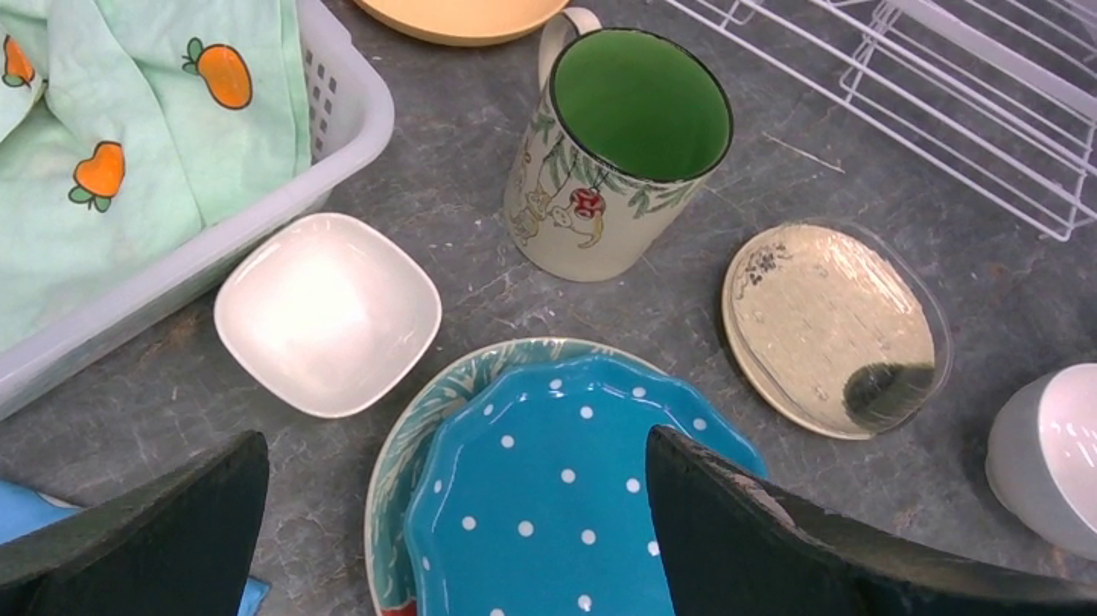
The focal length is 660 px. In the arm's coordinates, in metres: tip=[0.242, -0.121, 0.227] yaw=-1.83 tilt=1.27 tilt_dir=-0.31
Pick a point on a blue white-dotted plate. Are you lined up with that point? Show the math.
Blue white-dotted plate: pixel (543, 596)
Where the gripper would land, going straight down: (394, 546)
Error right in the picture: about 0.074 m
Error up in the picture: about -0.023 m
Picture right, in the arm's axes = (cos(yaw), sin(yaw)) = (cos(-1.83), sin(-1.83)) = (-0.256, -0.967)
Picture up, in the arm's axes = (-sin(yaw), cos(yaw)) = (0.967, -0.256)
Move = error right * picture right + error up * picture up = 0.074 * (-0.256, -0.967) + (-0.023) * (0.967, -0.256) = (-0.041, -0.066) m
Goal = tip + move = (0.242, -0.121) + (-0.041, -0.066) = (0.201, -0.187) m
Distance to move = sqrt((-0.041)^2 + (-0.066)^2) = 0.078 m
Lined up (within 0.02 m)? 0.078 >= 0.02, so no
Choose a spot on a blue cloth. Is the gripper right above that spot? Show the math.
Blue cloth: pixel (9, 511)
Where the gripper would land, going straight down: (394, 546)
Error right in the picture: about -0.183 m
Error up in the picture: about 0.014 m
Picture right, in the arm's axes = (cos(yaw), sin(yaw)) = (cos(-1.83), sin(-1.83)) = (-0.256, -0.967)
Picture up, in the arm's axes = (-sin(yaw), cos(yaw)) = (0.967, -0.256)
Move = error right * picture right + error up * picture up = -0.183 * (-0.256, -0.967) + 0.014 * (0.967, -0.256) = (0.060, 0.173) m
Goal = tip + move = (0.242, -0.121) + (0.060, 0.173) = (0.302, 0.052) m
Distance to move = sqrt(0.060^2 + 0.173^2) = 0.183 m
Lined up (within 0.02 m)? 0.183 >= 0.02, so no
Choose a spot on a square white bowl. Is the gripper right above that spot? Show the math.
Square white bowl: pixel (329, 306)
Where the gripper would land, going straight down: (394, 546)
Error right in the picture: about -0.040 m
Error up in the picture: about 0.129 m
Picture right, in the arm's axes = (cos(yaw), sin(yaw)) = (cos(-1.83), sin(-1.83)) = (-0.256, -0.967)
Picture up, in the arm's axes = (-sin(yaw), cos(yaw)) = (0.967, -0.256)
Move = error right * picture right + error up * picture up = -0.040 * (-0.256, -0.967) + 0.129 * (0.967, -0.256) = (0.135, 0.006) m
Goal = tip + move = (0.242, -0.121) + (0.135, 0.006) = (0.377, -0.115) m
Distance to move = sqrt(0.135^2 + 0.006^2) = 0.135 m
Lined up (within 0.02 m)? 0.135 >= 0.02, so no
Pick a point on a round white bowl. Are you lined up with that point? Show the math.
Round white bowl: pixel (1041, 463)
Where the gripper would land, going straight down: (394, 546)
Error right in the picture: about 0.356 m
Error up in the picture: about 0.046 m
Picture right, in the arm's axes = (cos(yaw), sin(yaw)) = (cos(-1.83), sin(-1.83)) = (-0.256, -0.967)
Picture up, in the arm's axes = (-sin(yaw), cos(yaw)) = (0.967, -0.256)
Move = error right * picture right + error up * picture up = 0.356 * (-0.256, -0.967) + 0.046 * (0.967, -0.256) = (-0.047, -0.356) m
Goal = tip + move = (0.242, -0.121) + (-0.047, -0.356) = (0.195, -0.477) m
Distance to move = sqrt((-0.047)^2 + (-0.356)^2) = 0.359 m
Lined up (within 0.02 m)? 0.359 >= 0.02, so no
